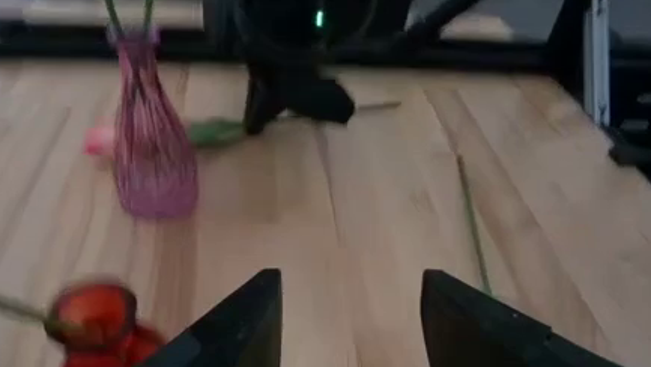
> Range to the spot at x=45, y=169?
428 millimetres
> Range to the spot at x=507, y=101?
608 millimetres
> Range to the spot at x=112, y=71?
563 millimetres
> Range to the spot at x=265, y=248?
386 millimetres
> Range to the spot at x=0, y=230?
370 millimetres
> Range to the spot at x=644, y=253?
428 millimetres
